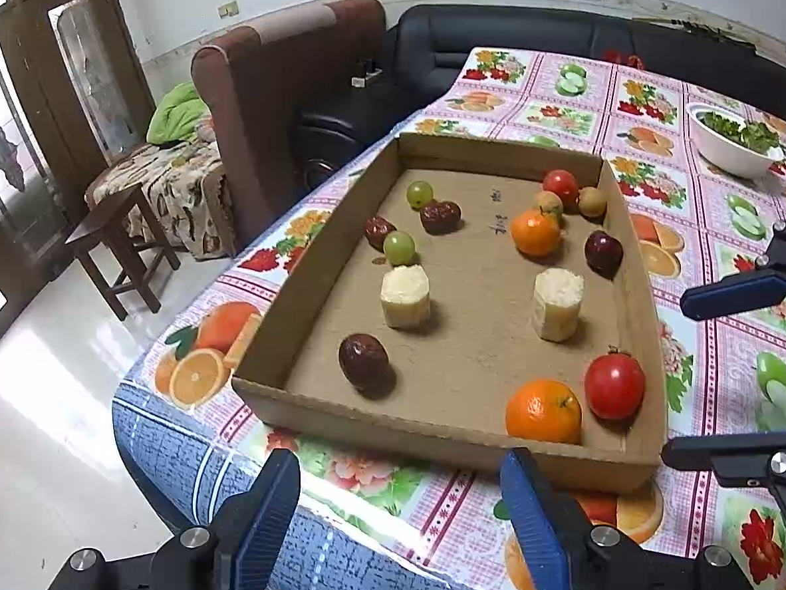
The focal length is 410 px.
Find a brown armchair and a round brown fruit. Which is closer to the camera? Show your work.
Brown armchair: pixel (280, 61), depth ≈ 111.6 cm
Round brown fruit: pixel (362, 355), depth ≈ 20.5 cm
Compare the depths: 20.5 < 111.6
Closer: round brown fruit
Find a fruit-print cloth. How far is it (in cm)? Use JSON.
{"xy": [392, 559], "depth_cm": 16.3}
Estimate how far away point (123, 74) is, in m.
2.030
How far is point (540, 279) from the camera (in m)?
0.219
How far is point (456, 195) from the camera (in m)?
0.342
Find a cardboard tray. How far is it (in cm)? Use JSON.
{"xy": [458, 370], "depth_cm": 22.3}
